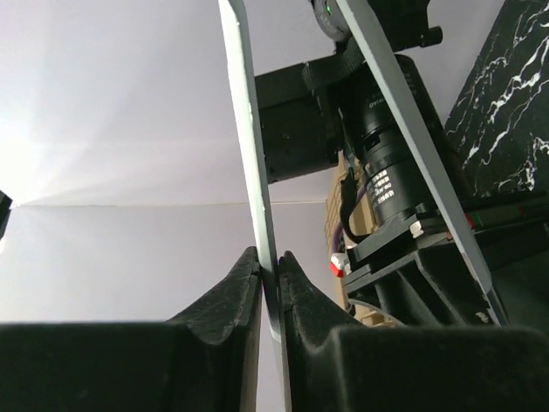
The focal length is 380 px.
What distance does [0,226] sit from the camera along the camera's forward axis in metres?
2.367

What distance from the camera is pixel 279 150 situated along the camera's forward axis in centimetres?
22.8

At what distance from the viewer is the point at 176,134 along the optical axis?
29.43 inches

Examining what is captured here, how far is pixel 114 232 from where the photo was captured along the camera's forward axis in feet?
2.939

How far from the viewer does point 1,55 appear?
584 mm

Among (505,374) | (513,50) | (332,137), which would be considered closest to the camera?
(505,374)

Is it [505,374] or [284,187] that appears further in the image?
[284,187]

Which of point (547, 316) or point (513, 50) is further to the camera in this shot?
point (513, 50)

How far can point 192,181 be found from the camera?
0.870m

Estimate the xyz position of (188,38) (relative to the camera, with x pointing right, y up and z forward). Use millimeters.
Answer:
(-134, 261, 590)

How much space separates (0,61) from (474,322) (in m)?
0.732

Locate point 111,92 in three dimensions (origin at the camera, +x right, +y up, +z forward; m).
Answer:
(-0.283, 0.197, 0.654)

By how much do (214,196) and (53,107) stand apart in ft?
1.252

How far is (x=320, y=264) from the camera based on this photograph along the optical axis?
2.823 feet

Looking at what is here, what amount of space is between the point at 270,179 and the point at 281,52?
47.2 cm

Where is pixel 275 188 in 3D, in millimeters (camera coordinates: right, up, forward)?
(2, 43, 912)

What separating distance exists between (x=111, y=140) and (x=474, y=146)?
67.2cm

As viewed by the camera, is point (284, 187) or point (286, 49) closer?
point (286, 49)

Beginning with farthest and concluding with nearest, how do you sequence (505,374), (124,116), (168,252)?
(168,252), (124,116), (505,374)

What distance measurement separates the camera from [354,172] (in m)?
0.252

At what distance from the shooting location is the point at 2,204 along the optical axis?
239.9cm

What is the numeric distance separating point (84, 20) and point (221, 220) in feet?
1.659

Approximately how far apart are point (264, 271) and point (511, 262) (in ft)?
0.449
